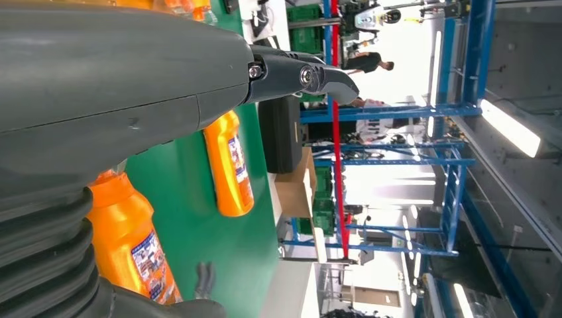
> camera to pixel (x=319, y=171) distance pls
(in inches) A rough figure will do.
118 inches
